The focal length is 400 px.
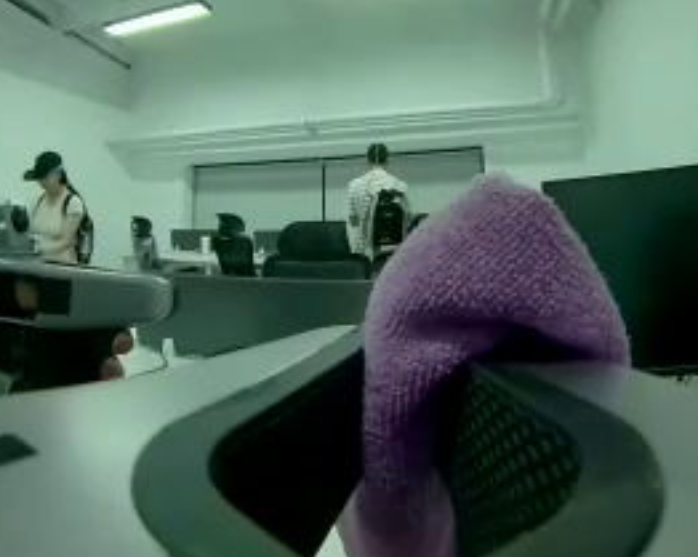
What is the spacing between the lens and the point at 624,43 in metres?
2.160

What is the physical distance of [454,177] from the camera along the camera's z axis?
412.5cm

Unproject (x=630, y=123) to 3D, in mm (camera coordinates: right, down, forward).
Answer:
(2109, -1032, 2415)

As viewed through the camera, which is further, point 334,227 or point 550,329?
point 334,227

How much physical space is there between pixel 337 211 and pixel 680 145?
3.538m

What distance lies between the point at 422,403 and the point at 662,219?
0.714 meters

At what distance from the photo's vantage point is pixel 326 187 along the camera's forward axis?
4646 mm

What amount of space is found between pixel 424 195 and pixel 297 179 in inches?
61.23

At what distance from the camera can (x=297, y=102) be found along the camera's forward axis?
4.122 m

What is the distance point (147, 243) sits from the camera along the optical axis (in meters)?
4.005

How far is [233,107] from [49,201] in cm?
244.8

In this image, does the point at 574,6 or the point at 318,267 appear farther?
the point at 574,6

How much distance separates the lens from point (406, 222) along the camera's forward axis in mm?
3122

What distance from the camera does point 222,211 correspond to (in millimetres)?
5103

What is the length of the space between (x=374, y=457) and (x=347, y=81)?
170.57 inches

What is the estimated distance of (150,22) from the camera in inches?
116.61

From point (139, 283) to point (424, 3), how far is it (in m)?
4.307

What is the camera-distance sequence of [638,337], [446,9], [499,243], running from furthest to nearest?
[446,9], [638,337], [499,243]

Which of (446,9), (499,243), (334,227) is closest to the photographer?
(499,243)

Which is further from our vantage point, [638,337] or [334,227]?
[334,227]

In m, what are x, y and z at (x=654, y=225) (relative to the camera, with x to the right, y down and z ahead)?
(0.522, -0.059, 0.584)

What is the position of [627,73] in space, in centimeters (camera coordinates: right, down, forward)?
(205.6, -138.3, 225.0)

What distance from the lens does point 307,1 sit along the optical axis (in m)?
3.449
